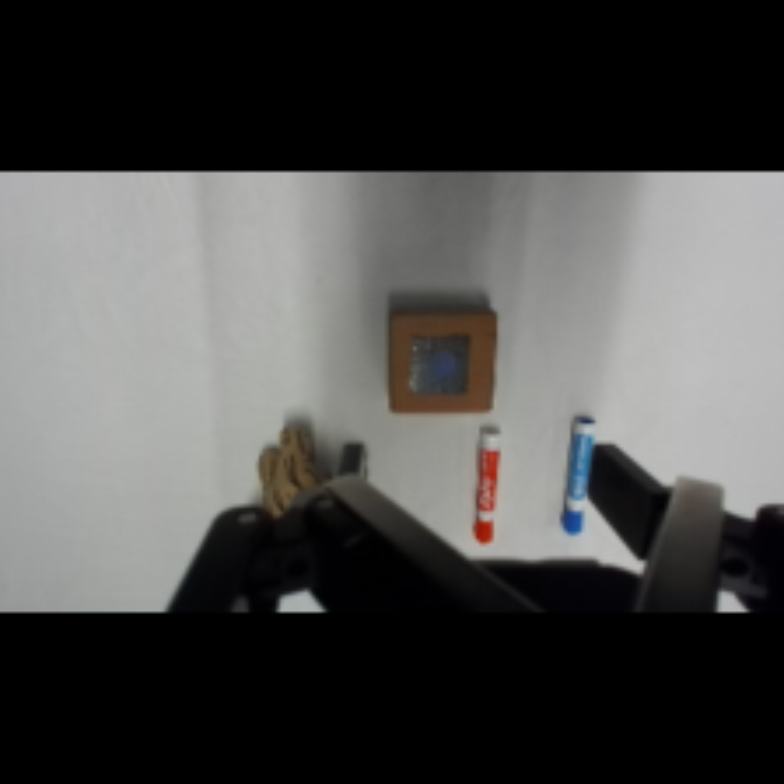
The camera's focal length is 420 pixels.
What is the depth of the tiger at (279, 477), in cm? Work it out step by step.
Actual size ≈ 7.7 cm
Edges: (260, 497), (315, 442)
Size in the image = √((315 − 260)² + (497 − 442)²) = 78 px
Distance = focal length × actual size / size in the image = 420 × 7.7 / 78 = 41.5 cm
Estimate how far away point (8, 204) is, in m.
0.351
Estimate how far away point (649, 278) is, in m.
0.381
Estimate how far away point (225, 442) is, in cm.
41.6
